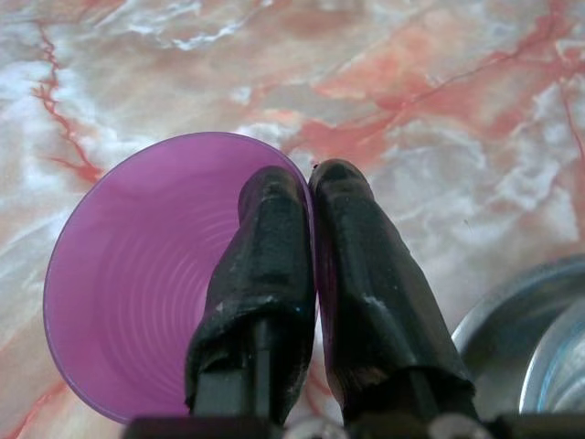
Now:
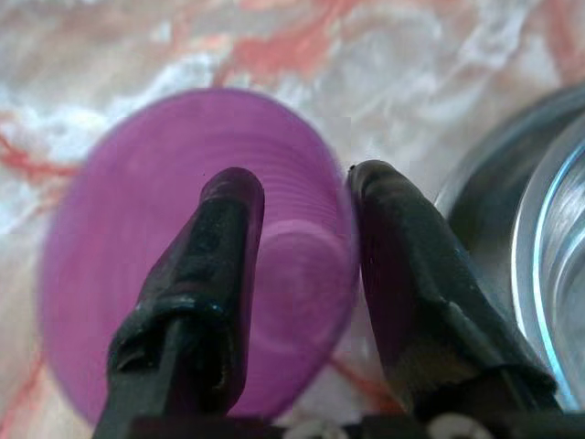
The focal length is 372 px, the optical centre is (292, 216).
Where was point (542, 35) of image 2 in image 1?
[569, 192]
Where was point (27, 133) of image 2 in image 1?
[104, 151]
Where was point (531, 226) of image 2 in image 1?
[542, 374]
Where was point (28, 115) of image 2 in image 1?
[108, 135]
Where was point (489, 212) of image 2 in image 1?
[503, 344]
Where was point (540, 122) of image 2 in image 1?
[559, 276]
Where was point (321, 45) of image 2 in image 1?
[379, 146]
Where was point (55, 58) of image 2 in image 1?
[142, 91]
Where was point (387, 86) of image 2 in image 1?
[430, 199]
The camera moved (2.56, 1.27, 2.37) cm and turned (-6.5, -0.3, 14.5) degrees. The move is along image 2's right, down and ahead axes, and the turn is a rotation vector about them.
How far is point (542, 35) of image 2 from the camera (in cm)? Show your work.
Same point in image 1: (569, 192)
Lens distortion: small
With the camera's turn undone = (569, 192) rotated by (6.5, 0.3, -14.5) degrees = (558, 78)
Shift in y = 78 - 35 = 43 px
Pixels from centre = 78 - 216 = -138 px
Depth = (focal length · move down - pixels from centre · move ahead) / shift = (372 · 1.27 - (-138) · 2.37) / 43 = (472.44 - (-327.06)) / 43 = 799.5 / 43 = 18.6 cm
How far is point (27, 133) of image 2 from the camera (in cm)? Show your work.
Same point in image 1: (104, 151)
Lens distortion: small
With the camera's turn undone = (104, 151) rotated by (6.5, 0.3, -14.5) degrees = (87, 158)
Shift in x = 87 - 27 = 60 px
Pixels from centre = 87 - 292 = -205 px
Depth = (focal length · move right - pixels from centre · move ahead) / shift = (372 · 2.56 - (-205) · 2.37) / 60 = (952.32 - (-485.85)) / 60 = 1438.17 / 60 = 24.0 cm
